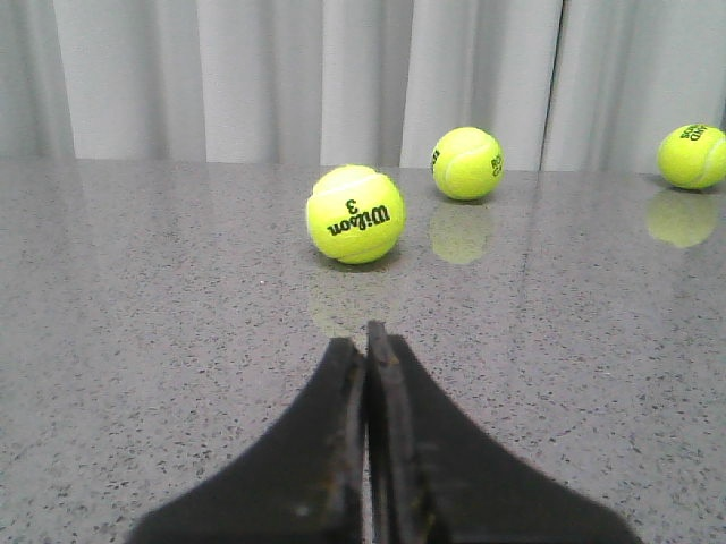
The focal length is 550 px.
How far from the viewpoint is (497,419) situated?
248 mm

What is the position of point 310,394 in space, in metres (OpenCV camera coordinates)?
(-0.009, 0.025, 0.094)

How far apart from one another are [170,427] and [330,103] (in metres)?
0.474

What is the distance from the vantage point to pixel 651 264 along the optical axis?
1.337 feet

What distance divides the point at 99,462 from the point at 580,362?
0.751 feet

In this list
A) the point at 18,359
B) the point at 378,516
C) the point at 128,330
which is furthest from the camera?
the point at 128,330

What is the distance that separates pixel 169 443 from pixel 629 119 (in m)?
0.627

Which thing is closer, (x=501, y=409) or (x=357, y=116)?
(x=501, y=409)

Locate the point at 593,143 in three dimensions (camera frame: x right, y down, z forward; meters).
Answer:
(0.271, -0.122, 0.660)

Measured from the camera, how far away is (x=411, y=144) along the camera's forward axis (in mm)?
663

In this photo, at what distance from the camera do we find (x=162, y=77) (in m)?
0.660

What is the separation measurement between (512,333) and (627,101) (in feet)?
1.517

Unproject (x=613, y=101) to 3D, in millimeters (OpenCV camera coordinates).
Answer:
(289, -169, 651)

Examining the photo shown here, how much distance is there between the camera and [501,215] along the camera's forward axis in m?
0.513

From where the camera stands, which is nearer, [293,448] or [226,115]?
[293,448]

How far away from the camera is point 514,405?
0.845ft

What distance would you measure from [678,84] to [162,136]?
610 millimetres

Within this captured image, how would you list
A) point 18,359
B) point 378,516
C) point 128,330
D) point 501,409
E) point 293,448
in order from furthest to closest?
point 128,330 → point 18,359 → point 501,409 → point 378,516 → point 293,448

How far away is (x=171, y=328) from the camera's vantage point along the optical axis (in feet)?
1.060

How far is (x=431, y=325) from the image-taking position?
0.325 metres

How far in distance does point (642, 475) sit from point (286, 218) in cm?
35.7

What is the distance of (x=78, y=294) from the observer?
36.3 centimetres

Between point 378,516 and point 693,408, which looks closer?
point 378,516
